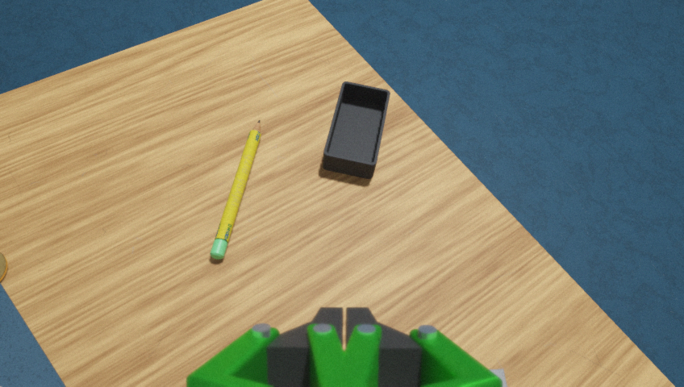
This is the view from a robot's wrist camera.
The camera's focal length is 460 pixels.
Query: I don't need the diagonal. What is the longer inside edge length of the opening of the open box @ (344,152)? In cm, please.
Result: 6
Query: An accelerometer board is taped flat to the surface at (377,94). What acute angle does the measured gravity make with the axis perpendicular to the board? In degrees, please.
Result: 90
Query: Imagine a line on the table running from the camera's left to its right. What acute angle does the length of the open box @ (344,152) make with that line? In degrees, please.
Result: 79
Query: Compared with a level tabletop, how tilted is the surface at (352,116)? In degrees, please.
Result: 0
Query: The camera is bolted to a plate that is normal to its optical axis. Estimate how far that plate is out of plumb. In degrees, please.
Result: 59
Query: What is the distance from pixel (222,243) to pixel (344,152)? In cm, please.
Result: 10
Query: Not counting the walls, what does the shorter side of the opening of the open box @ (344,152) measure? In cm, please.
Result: 3
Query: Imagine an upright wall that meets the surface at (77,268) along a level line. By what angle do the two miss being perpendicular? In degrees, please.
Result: 0
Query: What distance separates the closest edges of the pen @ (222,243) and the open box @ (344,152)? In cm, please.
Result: 5
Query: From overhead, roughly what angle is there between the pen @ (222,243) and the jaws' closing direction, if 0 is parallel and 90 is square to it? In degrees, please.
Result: 82
